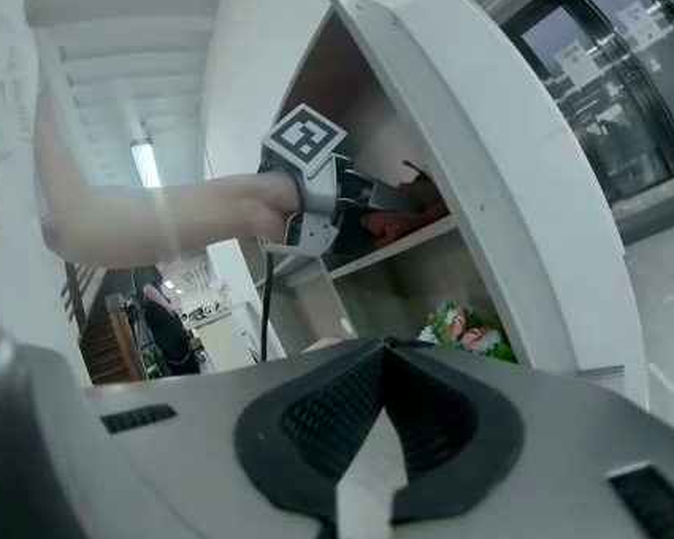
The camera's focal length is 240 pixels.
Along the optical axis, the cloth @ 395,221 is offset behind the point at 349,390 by 17 centimeters.
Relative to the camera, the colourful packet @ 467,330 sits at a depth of 25 centimeters.
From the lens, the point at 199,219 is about 22 centimeters away.
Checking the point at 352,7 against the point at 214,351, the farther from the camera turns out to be the point at 214,351.
